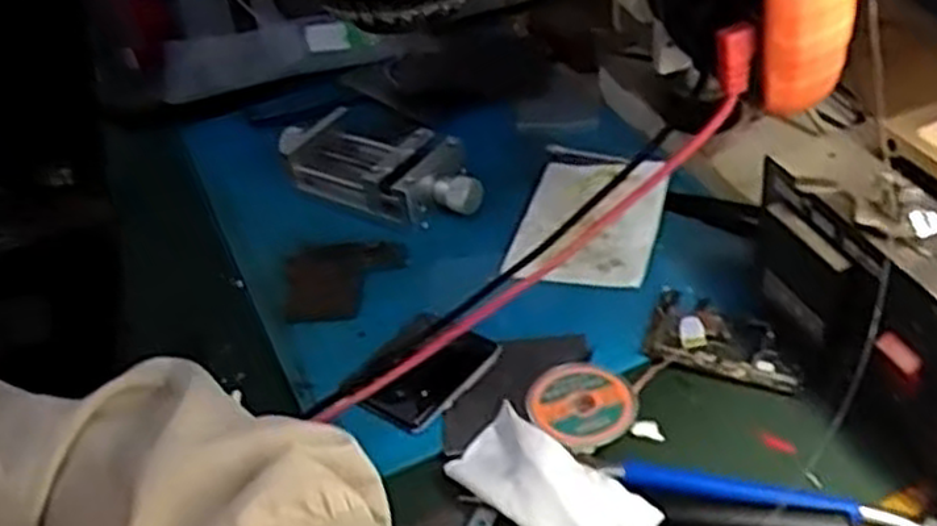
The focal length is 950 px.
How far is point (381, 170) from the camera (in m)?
0.548
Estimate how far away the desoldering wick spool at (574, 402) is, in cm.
41.2
